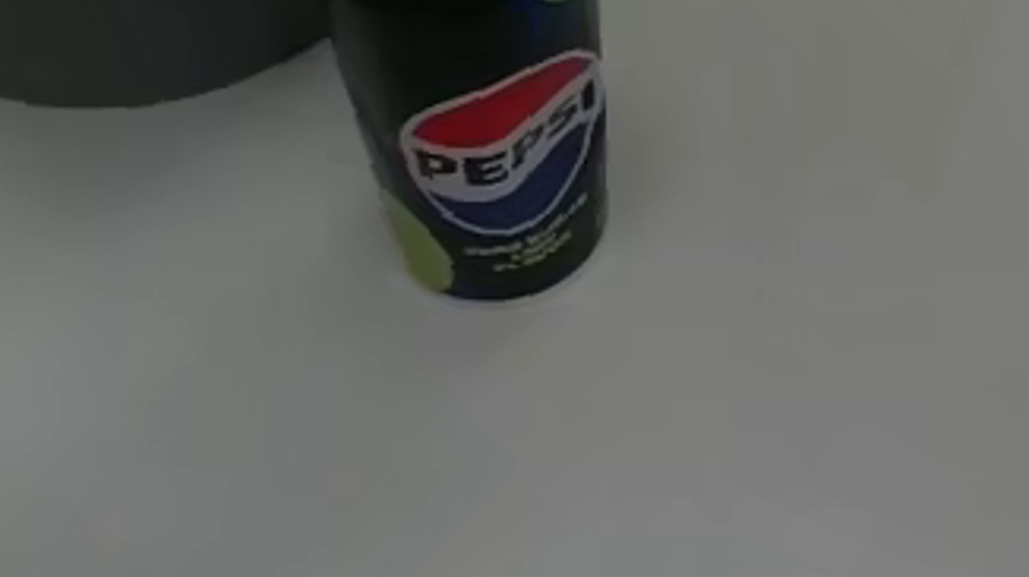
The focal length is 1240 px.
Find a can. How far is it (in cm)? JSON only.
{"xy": [468, 48], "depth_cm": 21.9}
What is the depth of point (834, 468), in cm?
26.9
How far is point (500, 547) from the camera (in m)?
0.26
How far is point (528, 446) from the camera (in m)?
0.27
